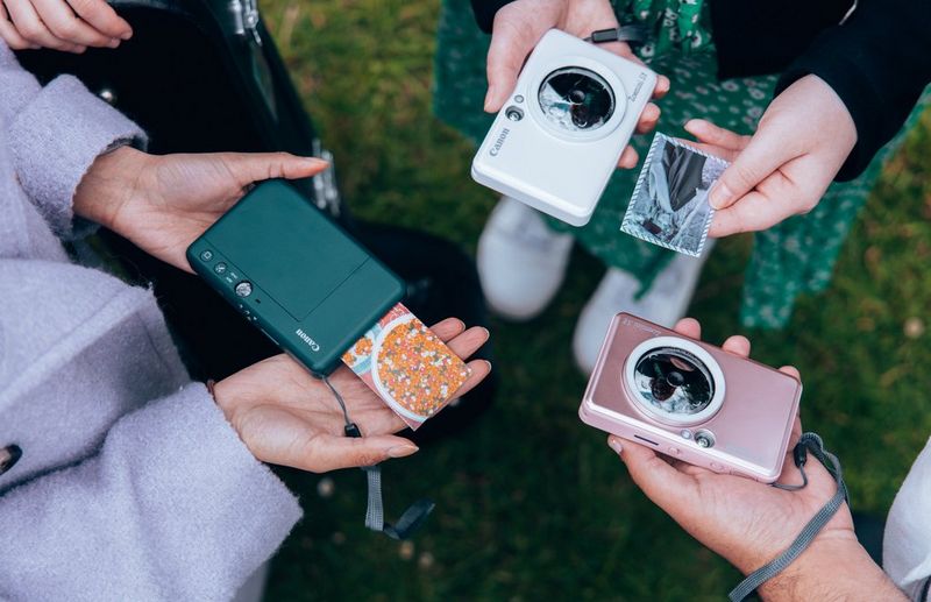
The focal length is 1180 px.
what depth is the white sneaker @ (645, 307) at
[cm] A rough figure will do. 108
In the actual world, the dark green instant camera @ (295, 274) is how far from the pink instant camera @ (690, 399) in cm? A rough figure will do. 27
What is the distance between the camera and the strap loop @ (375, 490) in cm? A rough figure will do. 75
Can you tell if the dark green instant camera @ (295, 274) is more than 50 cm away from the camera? Yes.
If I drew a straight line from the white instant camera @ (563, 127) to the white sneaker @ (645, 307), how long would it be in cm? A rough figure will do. 34
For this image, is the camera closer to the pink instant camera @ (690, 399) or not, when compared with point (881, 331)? Yes.
